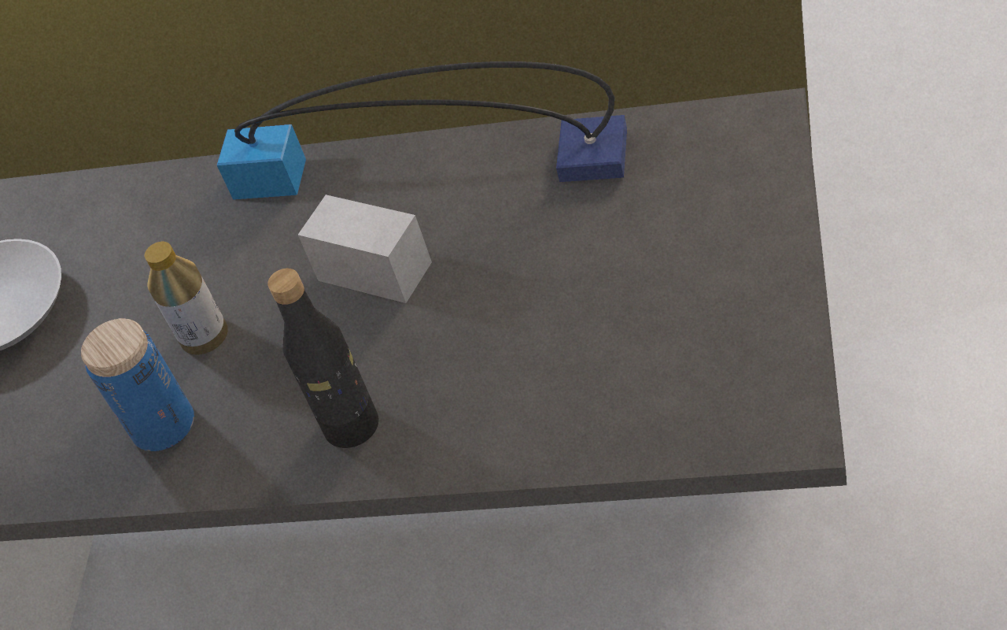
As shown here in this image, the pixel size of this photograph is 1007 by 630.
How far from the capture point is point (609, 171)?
1.752 metres

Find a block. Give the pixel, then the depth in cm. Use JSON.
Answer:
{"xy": [366, 248], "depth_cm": 166.0}

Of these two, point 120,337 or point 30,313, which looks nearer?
point 120,337

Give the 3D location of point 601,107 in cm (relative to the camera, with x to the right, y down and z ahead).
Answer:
(13.9, -29.5, 219.7)

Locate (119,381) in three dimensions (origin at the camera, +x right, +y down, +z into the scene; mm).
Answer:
(-384, 66, 1542)

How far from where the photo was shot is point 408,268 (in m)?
1.691

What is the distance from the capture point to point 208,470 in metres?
1.609

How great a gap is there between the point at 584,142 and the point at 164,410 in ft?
1.844

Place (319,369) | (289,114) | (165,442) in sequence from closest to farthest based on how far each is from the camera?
1. (319,369)
2. (165,442)
3. (289,114)

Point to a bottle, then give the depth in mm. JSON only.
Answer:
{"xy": [184, 300], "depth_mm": 1652}

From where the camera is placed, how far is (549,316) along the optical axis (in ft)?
5.414

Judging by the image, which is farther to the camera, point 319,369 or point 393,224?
point 393,224

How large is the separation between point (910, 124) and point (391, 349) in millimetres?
1561

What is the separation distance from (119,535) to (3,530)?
1045mm

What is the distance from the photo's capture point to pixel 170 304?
165.2 centimetres

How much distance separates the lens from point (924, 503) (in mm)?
2375

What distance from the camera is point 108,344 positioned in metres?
1.550

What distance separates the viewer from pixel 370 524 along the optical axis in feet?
8.391

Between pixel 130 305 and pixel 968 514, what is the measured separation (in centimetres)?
130.8
